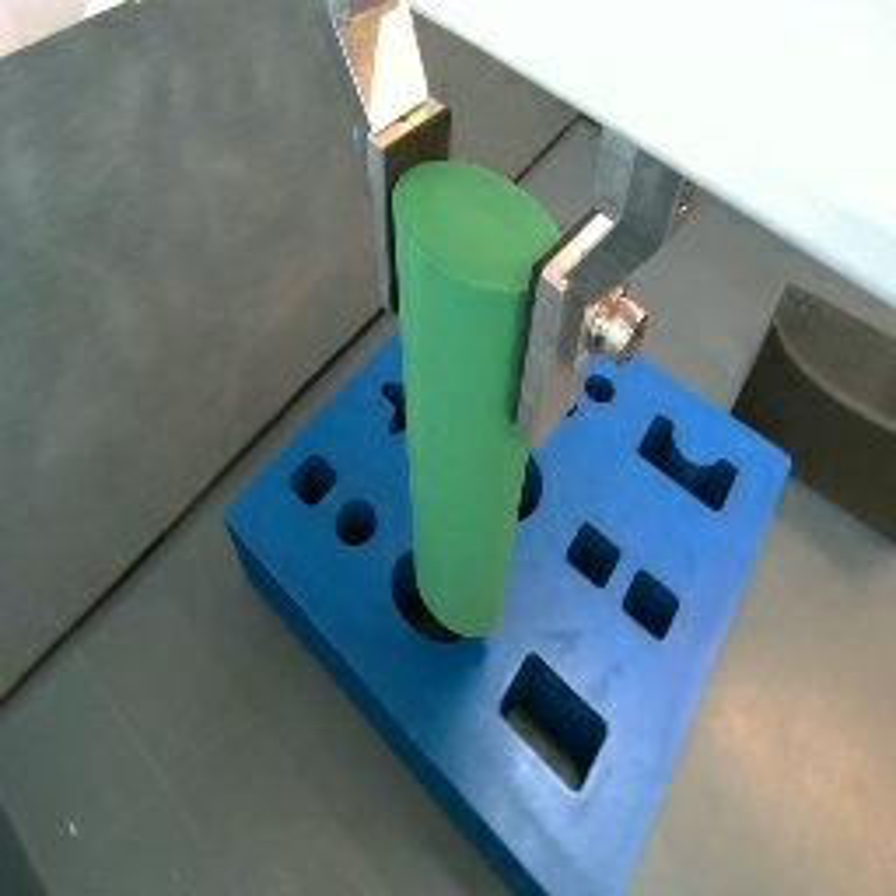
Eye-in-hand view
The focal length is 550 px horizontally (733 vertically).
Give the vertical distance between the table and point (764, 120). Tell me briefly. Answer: Point (764, 120) is 262mm above the table.
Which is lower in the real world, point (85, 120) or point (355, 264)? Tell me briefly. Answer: The one that's lower is point (355, 264).
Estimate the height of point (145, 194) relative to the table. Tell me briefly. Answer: Measured up from the table, point (145, 194) is at 105mm.
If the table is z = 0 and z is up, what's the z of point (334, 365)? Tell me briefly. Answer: Relative to the table, the height of point (334, 365) is 0mm.
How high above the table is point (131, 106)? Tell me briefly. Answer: Relative to the table, the height of point (131, 106) is 132mm.
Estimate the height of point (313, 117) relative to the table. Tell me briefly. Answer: Point (313, 117) is 94mm above the table.
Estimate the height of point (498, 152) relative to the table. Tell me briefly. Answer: Measured up from the table, point (498, 152) is at 24mm.
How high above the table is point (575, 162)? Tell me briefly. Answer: Point (575, 162) is 0mm above the table.
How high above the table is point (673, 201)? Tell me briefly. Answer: Point (673, 201) is 238mm above the table.
